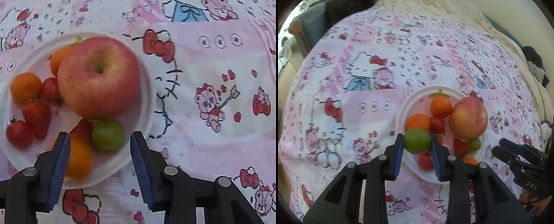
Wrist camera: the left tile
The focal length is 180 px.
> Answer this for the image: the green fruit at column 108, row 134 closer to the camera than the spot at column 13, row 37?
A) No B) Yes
B) Yes
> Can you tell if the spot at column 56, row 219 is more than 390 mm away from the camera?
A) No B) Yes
A) No
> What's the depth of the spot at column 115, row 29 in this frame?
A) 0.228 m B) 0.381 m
A) 0.228 m
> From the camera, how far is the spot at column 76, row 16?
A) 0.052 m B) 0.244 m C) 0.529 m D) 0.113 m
B) 0.244 m
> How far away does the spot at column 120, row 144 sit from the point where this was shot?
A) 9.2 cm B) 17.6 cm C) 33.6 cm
B) 17.6 cm
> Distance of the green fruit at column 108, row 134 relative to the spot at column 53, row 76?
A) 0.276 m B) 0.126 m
B) 0.126 m
